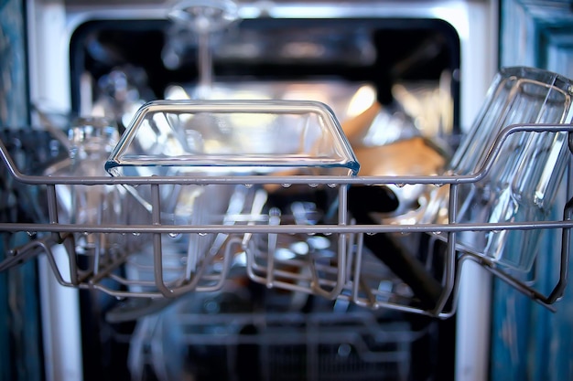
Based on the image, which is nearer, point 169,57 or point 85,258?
point 85,258

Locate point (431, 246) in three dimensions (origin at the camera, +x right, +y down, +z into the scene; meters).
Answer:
(0.17, 0.06, 0.45)

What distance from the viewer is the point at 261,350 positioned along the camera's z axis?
77cm

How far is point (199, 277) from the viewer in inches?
13.7

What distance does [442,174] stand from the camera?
456 mm

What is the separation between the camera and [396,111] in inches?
31.1

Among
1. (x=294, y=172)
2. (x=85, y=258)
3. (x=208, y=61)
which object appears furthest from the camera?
(x=208, y=61)

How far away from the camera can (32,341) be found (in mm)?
540

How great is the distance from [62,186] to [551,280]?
65cm

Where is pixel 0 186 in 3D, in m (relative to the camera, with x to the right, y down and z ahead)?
(-0.32, 0.00, 0.44)

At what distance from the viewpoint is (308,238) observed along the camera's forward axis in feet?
1.85

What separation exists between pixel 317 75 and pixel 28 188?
0.64m

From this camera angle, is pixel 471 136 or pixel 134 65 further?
pixel 134 65

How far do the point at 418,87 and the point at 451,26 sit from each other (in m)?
0.29

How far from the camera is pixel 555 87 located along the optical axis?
0.33 m

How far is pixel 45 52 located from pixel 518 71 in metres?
0.62

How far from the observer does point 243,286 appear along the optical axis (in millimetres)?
858

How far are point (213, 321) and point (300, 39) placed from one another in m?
0.59

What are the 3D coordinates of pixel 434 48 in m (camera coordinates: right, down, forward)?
(0.26, -0.25, 0.70)

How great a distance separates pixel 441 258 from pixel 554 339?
0.23m

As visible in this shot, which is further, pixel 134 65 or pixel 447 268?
pixel 134 65

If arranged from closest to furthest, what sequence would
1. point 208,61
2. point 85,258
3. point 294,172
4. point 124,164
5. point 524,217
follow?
point 124,164 < point 524,217 < point 294,172 < point 85,258 < point 208,61

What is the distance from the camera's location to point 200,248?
47 cm
